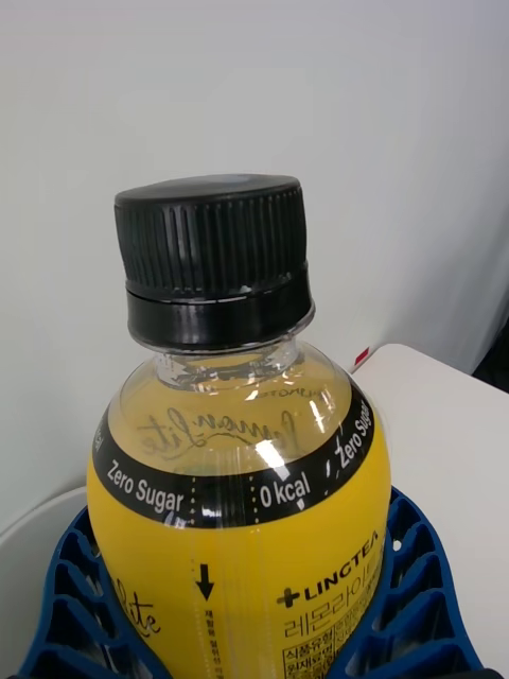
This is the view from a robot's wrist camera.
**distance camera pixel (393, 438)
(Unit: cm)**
64.0 centimeters

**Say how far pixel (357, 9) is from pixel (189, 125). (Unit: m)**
0.207 meters

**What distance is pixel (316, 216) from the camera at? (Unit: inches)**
17.9 inches

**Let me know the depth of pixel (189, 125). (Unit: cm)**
29.9 centimeters

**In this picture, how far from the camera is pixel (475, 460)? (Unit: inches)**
23.6 inches

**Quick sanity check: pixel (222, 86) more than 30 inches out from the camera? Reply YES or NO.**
NO

